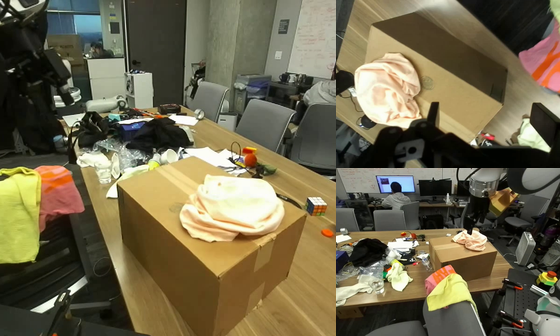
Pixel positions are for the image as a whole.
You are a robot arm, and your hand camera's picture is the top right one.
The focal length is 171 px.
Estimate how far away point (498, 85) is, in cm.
57.9
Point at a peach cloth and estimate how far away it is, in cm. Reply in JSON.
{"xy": [384, 91], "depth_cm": 54.0}
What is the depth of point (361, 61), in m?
0.972
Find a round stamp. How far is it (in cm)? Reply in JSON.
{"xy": [427, 82], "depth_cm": 54.7}
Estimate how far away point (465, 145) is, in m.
0.088
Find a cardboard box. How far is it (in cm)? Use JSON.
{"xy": [457, 100], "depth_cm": 55.3}
